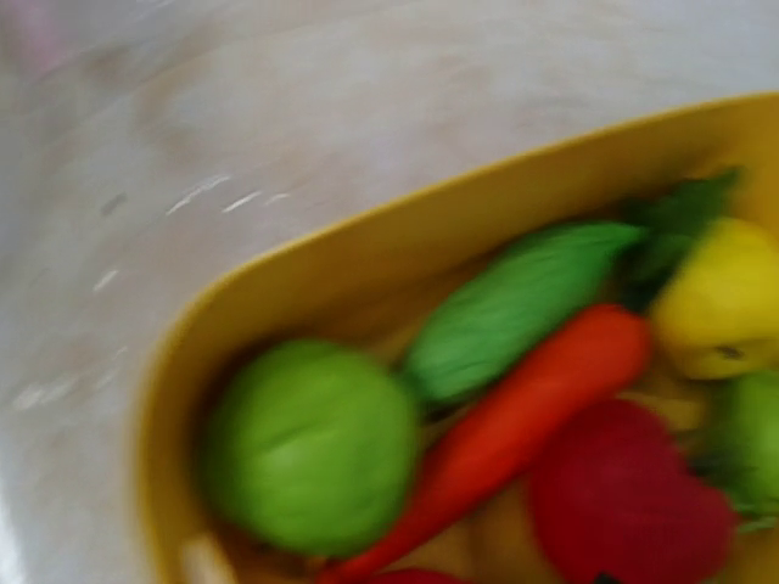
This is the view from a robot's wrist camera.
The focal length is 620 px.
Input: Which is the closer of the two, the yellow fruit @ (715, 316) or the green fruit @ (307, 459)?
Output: The green fruit.
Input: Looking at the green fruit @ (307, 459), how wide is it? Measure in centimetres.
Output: 6.8 cm.
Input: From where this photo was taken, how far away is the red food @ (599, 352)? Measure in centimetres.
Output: 25.0 cm.
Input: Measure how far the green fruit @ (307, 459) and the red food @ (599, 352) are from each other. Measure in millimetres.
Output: 133 mm.
